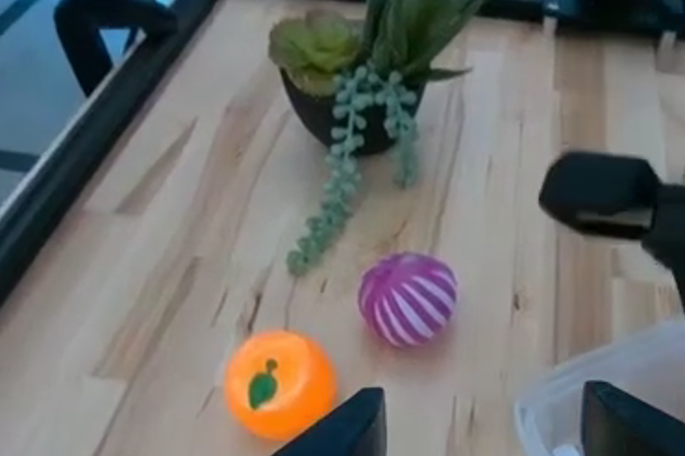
Which side of the striped ball @ x=410, y=282 would I tap, left or right as seen in the image, to move it closer to the toy orange @ x=278, y=375?
(A) right (B) left

A

In this photo, which way should my eyes move to go from the striped ball @ x=410, y=282 to the toy orange @ x=278, y=375, right or left?
(A) right (B) left

B

